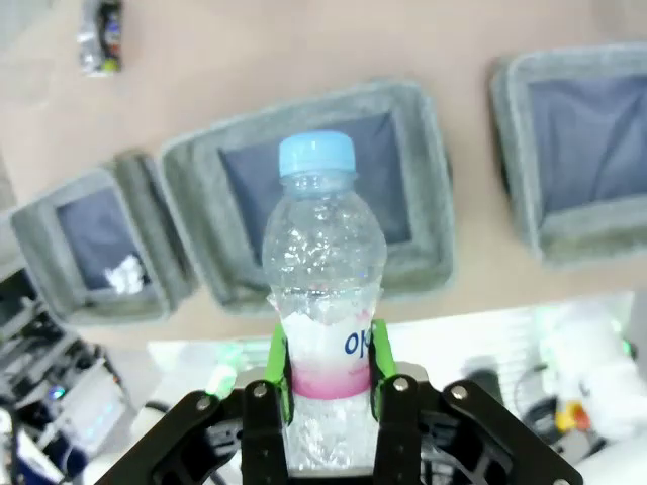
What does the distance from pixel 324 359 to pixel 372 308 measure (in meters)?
0.024

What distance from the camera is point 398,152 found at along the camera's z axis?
38.8cm

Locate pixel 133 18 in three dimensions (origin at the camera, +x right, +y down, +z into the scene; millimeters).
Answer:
(-245, -306, 368)

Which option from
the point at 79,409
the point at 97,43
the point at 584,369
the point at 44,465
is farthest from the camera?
the point at 79,409

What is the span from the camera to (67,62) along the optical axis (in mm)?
404

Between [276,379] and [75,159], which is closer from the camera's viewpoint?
[276,379]

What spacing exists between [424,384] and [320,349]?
36mm

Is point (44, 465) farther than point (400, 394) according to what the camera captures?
Yes

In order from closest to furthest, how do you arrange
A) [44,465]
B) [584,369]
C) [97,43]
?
[97,43] < [584,369] < [44,465]

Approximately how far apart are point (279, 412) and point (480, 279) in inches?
15.90

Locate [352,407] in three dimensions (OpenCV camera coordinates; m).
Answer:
(0.011, 0.057, 0.127)

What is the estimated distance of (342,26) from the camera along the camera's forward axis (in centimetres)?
34.5

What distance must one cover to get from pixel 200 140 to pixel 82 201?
0.263m

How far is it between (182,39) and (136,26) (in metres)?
0.079

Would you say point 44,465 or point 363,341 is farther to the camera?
point 44,465

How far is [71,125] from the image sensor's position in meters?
0.447

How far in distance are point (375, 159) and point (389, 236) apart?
95mm

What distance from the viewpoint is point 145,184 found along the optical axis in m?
0.432

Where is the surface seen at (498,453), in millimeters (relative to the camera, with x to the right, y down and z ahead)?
(47, 53, 79)

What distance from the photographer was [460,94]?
0.354m

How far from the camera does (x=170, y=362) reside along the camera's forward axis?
2.538 feet

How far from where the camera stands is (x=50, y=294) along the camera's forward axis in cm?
51.5

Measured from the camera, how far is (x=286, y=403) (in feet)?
0.373
